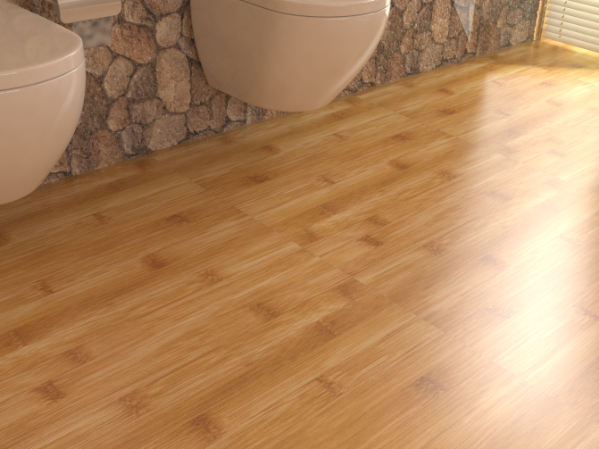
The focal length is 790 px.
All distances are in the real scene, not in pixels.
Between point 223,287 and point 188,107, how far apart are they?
2.56 ft

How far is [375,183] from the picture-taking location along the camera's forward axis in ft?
7.27

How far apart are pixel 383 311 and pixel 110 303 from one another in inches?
22.8

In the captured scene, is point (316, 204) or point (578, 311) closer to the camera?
point (578, 311)

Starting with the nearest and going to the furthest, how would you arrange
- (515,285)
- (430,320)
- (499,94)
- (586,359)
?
(586,359)
(430,320)
(515,285)
(499,94)

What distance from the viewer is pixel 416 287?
1764 millimetres

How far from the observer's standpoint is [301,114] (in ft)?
8.71

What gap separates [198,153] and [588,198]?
3.71ft

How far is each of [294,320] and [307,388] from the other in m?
0.21

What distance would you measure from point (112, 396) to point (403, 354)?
1.83ft

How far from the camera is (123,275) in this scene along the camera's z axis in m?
1.79

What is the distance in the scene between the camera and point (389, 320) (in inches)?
65.2

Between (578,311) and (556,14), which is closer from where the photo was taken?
(578,311)

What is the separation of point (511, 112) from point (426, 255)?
1.05 meters

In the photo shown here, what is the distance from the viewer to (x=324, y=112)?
268cm

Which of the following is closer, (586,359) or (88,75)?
(586,359)

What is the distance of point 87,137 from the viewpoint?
217 cm

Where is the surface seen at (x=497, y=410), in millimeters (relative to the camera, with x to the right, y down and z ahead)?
(362, 339, 1421)

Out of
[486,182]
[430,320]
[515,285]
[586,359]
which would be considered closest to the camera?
[586,359]

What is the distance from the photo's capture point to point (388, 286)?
1.77 metres

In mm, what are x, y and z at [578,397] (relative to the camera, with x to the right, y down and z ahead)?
(522, 325, 1451)

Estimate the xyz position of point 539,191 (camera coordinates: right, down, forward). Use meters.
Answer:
(0.68, -0.09, 2.20)

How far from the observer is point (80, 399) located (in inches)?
56.6
